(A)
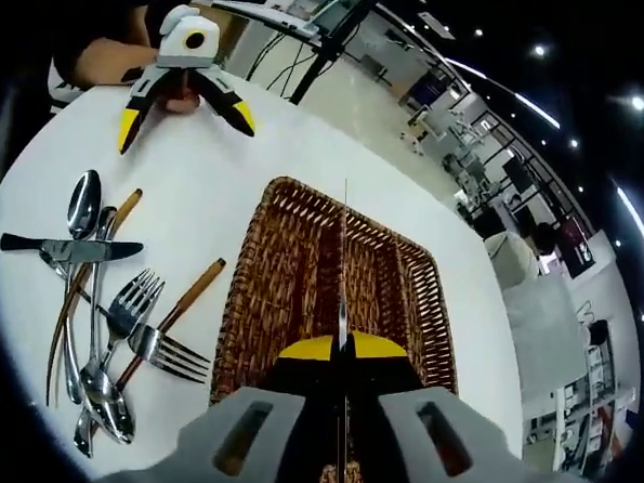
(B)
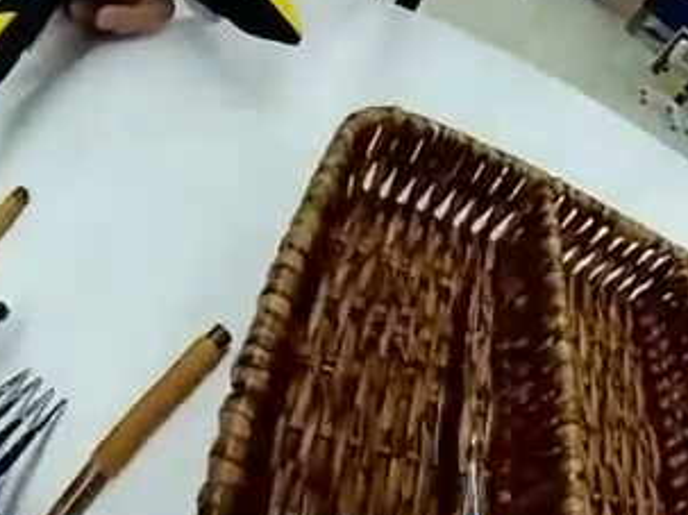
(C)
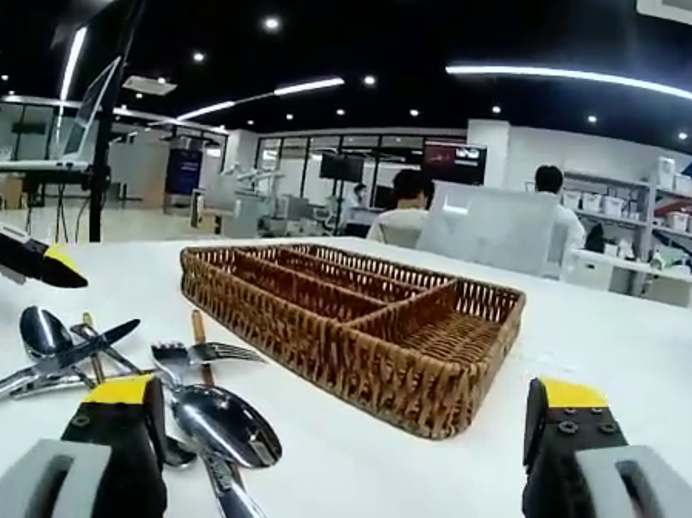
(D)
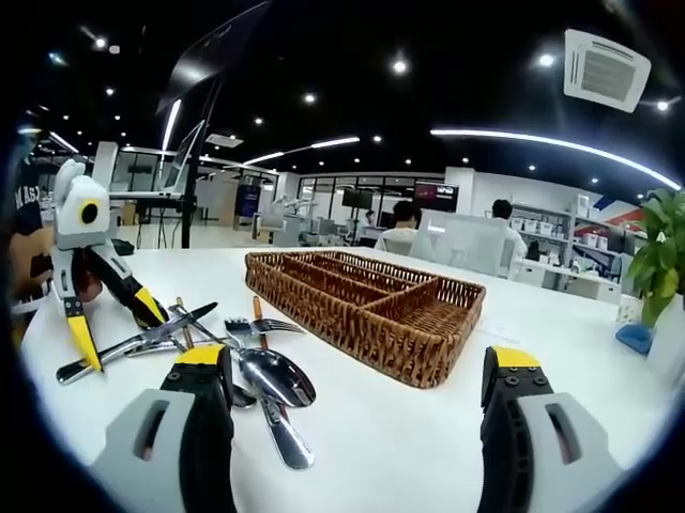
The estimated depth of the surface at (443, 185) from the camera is 283.1 cm.
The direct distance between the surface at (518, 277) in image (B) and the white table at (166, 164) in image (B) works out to 16.5 cm.
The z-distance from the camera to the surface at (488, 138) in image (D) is 318.2 cm.
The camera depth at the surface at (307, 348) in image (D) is 22.1 cm.
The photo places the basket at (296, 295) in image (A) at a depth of 22.0 cm.
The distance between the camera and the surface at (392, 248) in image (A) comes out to 28.0 cm.
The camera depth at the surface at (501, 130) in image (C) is 448.6 cm.
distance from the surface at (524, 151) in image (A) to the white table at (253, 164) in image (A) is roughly 577.2 cm
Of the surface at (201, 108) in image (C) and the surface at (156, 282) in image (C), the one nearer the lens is the surface at (156, 282) in image (C).
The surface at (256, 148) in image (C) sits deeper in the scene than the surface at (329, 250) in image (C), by 482.1 cm.
